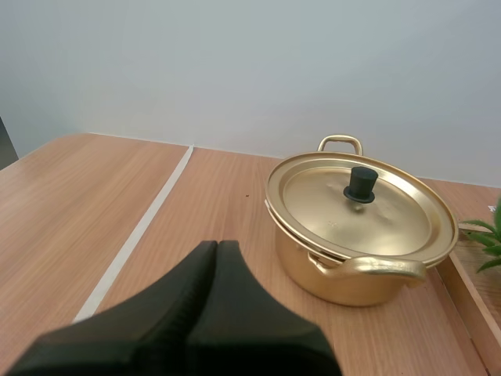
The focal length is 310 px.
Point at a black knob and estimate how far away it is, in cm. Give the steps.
Pixel: (362, 179)
Endpoints: (356, 201), (368, 168)
Size in pixels = √((368 − 356)² + (201 − 168)²) = 35 px
Physical size ≈ 3.1 cm
Depth = focal length × physical size / size in pixels = 310 × 3.1 / 35 = 27.5 cm
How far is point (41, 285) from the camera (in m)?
0.257
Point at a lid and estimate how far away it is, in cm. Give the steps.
Pixel: (373, 209)
Endpoints: (284, 160), (437, 260)
Size in pixels = √((437 − 284)² + (260 − 160)²) = 183 px
Physical size ≈ 16.7 cm
Depth = focal length × physical size / size in pixels = 310 × 16.7 / 183 = 28.3 cm
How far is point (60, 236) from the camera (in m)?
0.309
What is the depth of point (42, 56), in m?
0.451
